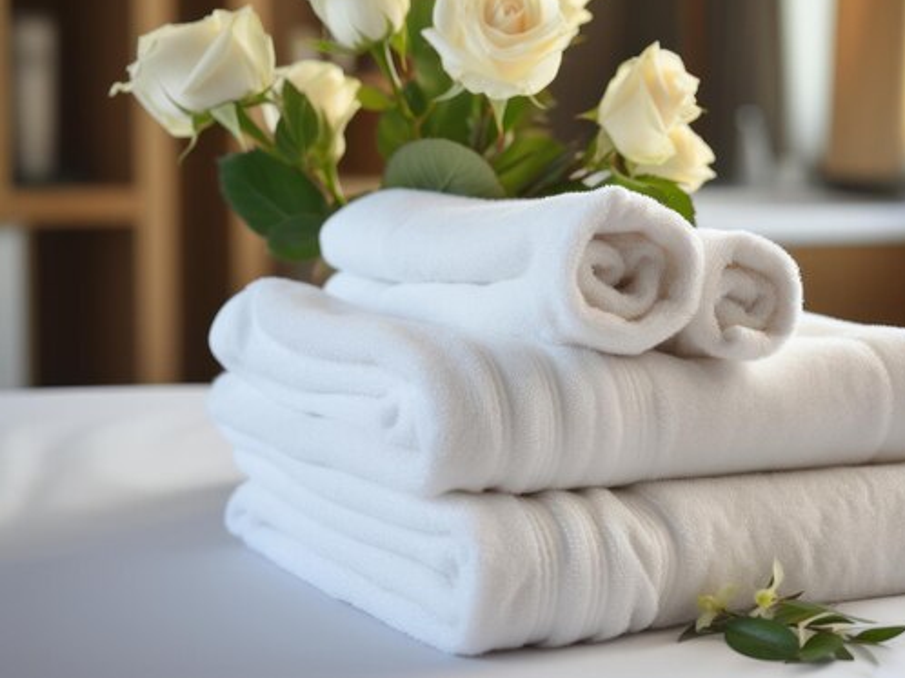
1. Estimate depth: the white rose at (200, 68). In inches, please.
about 50.0 in
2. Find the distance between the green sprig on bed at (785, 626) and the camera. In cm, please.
about 104.5 cm
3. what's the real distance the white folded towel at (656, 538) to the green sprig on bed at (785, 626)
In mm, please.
about 63 mm
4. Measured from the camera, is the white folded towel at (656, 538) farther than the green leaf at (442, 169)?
no
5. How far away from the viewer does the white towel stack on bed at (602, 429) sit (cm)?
about 104.6 cm
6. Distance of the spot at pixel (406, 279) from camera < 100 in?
yes
